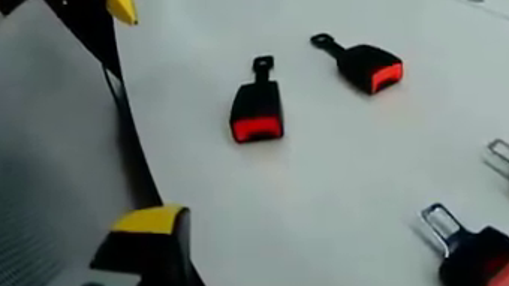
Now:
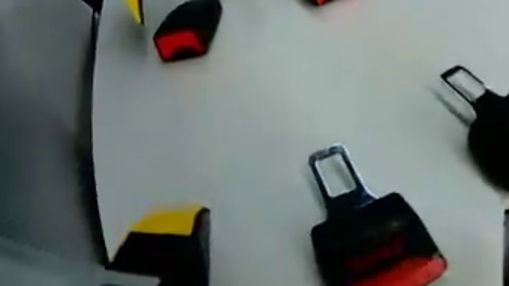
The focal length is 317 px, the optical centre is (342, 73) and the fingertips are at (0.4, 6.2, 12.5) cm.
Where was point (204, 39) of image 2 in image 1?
[280, 123]
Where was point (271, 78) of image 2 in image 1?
[354, 157]
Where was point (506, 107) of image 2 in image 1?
out of view
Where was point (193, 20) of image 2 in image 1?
[268, 105]
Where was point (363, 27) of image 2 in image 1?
[411, 112]
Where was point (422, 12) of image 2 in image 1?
[455, 97]
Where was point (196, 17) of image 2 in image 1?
[264, 102]
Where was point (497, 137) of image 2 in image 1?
out of view
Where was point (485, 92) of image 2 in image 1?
out of view
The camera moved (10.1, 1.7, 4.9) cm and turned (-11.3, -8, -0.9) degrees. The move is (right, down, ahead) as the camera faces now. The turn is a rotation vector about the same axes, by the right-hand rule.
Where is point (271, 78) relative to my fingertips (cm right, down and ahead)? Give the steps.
Match in image 1: (354, 157)
Lens distortion: small
Without the rotation = (354, 157) rotated by (11.3, 8, 0.9) degrees = (397, 94)
Disparity in x = 397 - 271 = 126 px
Pixels from centre = 397 - 342 = 55 px
Depth = (focal length × move right - pixels from centre × move ahead) / disparity = (317 × 10.1 - 55 × 4.9) / 126 = (3201.7 - 269.5) / 126 = 2932.2 / 126 = 23.3 cm
Right of the camera = (x - centre x) × depth / focal length = (271 - 342) × 23.3 / 317 = -5.2 cm
Down from the camera = (y - centre y) × depth / focal length = (78 - 73) × 23.3 / 317 = 0.4 cm
From the fingertips = (right, down, depth) - fingertips = (-5.2, 0.4, 23.3) - (0.4, 6.2, 12.5) = (-5.6, -5.8, 10.8) cm
Between the fingers? no
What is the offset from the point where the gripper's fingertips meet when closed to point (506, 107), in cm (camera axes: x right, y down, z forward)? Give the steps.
Match in image 1: out of view, so can't triangulate
Estimated depth ≈ 15.7 cm
Right of the camera ≈ 9.0 cm
Down from the camera ≈ 1.9 cm
From the fingertips = (right, down, depth) - fingertips = (9.0, 1.9, 15.7) - (0.4, 6.2, 12.5) = (8.6, -4.3, 3.2) cm
Between the fingers? no
